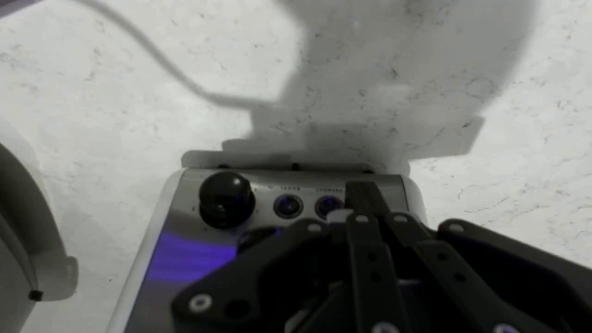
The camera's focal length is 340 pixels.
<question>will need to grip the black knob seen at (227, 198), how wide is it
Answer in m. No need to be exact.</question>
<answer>Roughly 0.03 m.</answer>
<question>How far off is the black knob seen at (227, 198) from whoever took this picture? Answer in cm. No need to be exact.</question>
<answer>About 17 cm.</answer>
